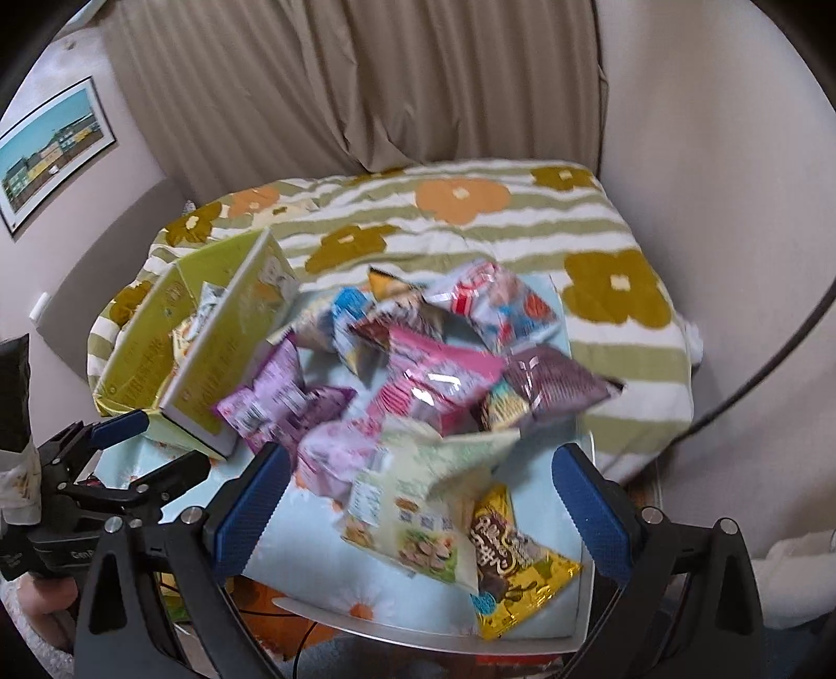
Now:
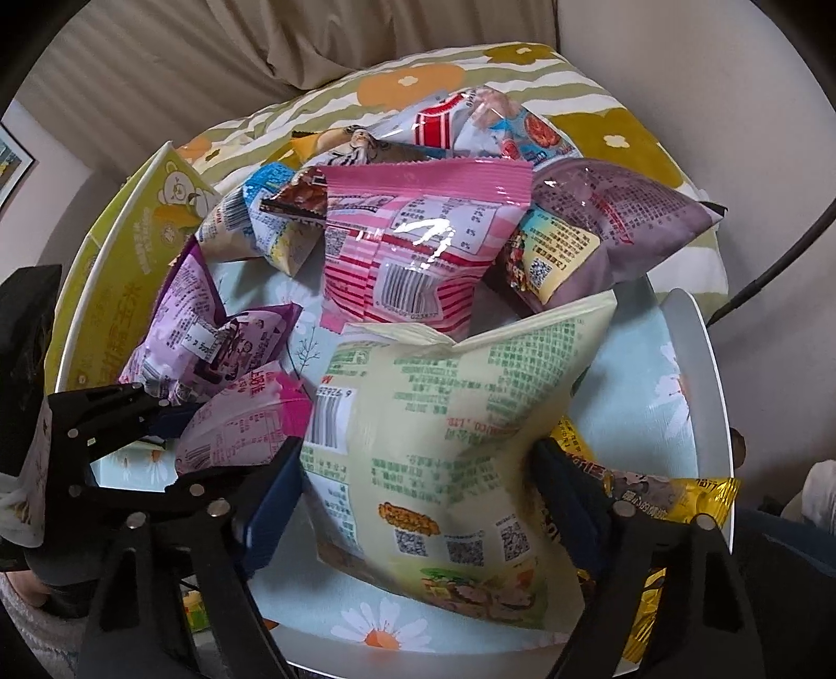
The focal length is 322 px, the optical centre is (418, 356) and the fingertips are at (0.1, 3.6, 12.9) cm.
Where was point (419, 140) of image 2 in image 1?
[452, 308]
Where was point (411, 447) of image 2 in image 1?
[415, 476]
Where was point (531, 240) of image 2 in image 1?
[495, 400]
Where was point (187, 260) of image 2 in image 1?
[286, 344]
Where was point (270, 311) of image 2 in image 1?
[338, 391]
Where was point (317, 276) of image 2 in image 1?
[370, 377]
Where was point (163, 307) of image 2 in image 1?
[269, 371]
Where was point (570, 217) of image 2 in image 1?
[520, 388]
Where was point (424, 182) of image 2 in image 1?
[446, 353]
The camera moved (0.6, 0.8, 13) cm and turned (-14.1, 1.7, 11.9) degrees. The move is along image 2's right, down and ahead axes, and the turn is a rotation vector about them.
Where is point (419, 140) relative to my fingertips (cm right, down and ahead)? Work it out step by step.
Match in image 1: (452, 308)
Lens distortion: too large to triangulate
Estimated depth ≈ 17.3 cm
Right of the camera ≈ 0.0 cm
Down from the camera ≈ -13.9 cm
Offset = (right, down, depth) − fingertips = (0.0, -13.9, 17.3) − (0.1, 3.6, 12.9) = (-0.1, -17.5, 4.4) cm
Between the fingers? no
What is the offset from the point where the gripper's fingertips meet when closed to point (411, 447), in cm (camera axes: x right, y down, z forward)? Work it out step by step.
Match in image 1: (415, 476)
Lens distortion: too large to triangulate
Estimated depth ≈ 7.6 cm
Right of the camera = (x − centre x) × depth ÷ focal length = (411 − 418) × 7.6 ÷ 322 = -0.2 cm
Down from the camera = (y − centre y) × depth ÷ focal length = (447 − 356) × 7.6 ÷ 322 = 2.1 cm
Offset = (right, down, depth) − fingertips = (-0.2, 2.1, 7.6) − (0.1, 3.6, 12.9) = (-0.3, -1.5, -5.3) cm
Between the fingers? no
